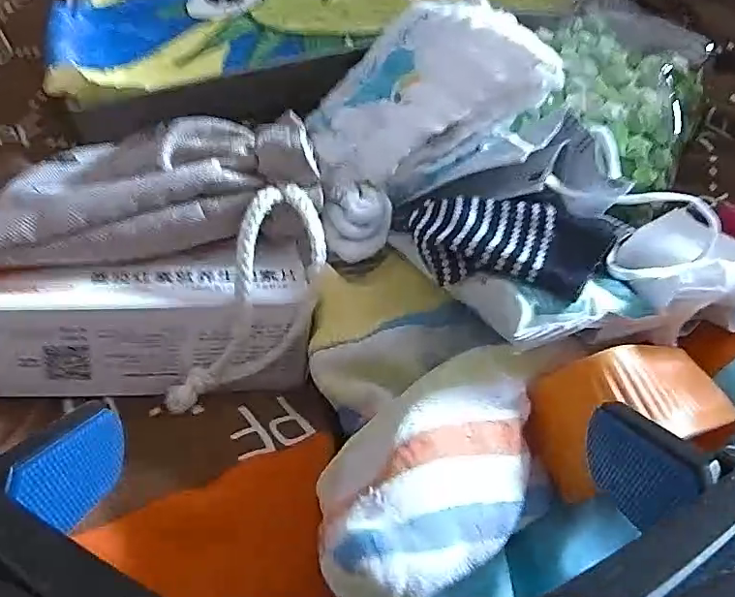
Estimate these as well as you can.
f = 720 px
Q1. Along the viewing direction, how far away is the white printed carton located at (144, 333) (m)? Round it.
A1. approx. 0.25 m

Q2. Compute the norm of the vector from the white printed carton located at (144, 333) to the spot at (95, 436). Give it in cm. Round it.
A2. approx. 13 cm

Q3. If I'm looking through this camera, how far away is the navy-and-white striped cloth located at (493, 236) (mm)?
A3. approx. 246 mm

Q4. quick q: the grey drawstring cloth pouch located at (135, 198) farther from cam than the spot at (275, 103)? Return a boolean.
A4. false

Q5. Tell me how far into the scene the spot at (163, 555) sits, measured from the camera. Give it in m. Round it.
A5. approx. 0.21 m

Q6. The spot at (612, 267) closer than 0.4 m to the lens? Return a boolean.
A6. true

